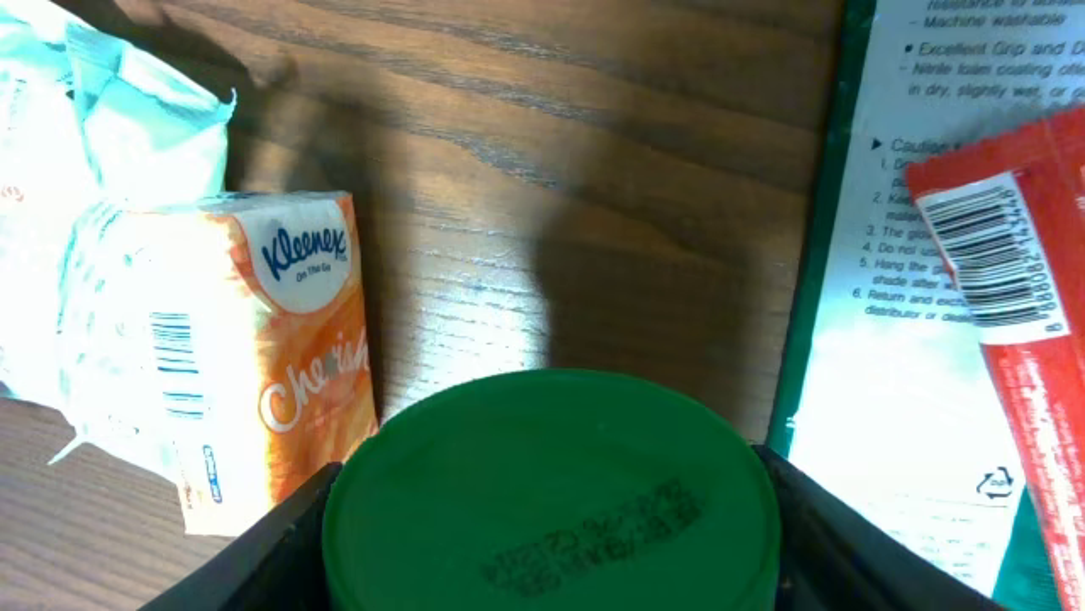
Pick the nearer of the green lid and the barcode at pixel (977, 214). The green lid, by the look of it.
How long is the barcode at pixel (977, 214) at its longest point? About 1.2 in.
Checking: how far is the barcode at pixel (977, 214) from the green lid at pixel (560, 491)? About 3.7 in, straight-line.
